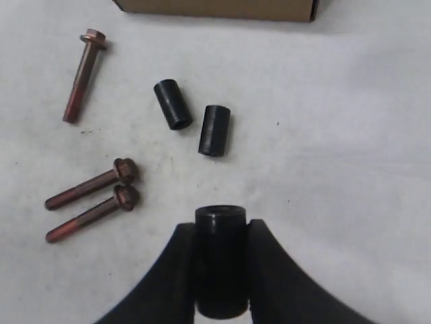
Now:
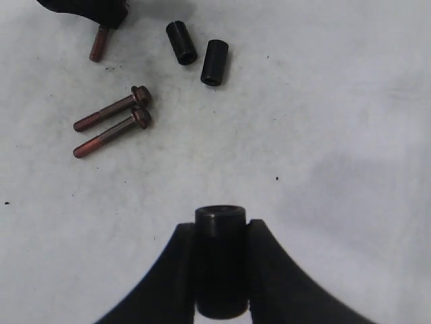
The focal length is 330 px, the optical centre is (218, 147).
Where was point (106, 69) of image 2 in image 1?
[82, 132]
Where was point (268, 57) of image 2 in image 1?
[277, 123]
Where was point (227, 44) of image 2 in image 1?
[228, 110]
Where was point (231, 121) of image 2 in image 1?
[235, 201]
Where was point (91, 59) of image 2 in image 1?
[64, 120]
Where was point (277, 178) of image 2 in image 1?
hidden
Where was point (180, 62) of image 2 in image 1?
[172, 128]
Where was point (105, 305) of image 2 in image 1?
out of view
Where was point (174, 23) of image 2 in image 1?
[164, 82]
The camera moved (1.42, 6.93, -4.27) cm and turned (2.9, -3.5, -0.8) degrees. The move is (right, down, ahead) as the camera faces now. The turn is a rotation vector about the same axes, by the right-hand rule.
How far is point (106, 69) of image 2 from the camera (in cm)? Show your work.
Same point in image 1: (82, 132)
Lens distortion: small
Corrected for the turn = (82, 132) rotated by (-2.9, 3.5, 0.8) degrees = (105, 147)
Disparity in y = 147 - 69 = 78 px
Pixels from centre = 147 - 147 = 0 px
Depth = (focal length * move down - pixels from centre * move ahead) / disparity = (330 * 6.93 - 0 * (-4.27)) / 78 = (2286.9 - 0) / 78 = 2286.9 / 78 = 29.3 cm
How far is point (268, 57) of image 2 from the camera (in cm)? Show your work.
Same point in image 1: (277, 123)
Lens distortion: small
Corrected for the turn = (277, 123) rotated by (-2.9, 3.5, 0.8) degrees = (298, 141)
Disparity in y = 141 - 57 = 84 px
Pixels from centre = 141 - 147 = -6 px
Depth = (focal length * move down - pixels from centre * move ahead) / disparity = (330 * 6.93 - (-6) * (-4.27)) / 84 = (2286.9 - 25.62) / 84 = 2261.28 / 84 = 26.9 cm
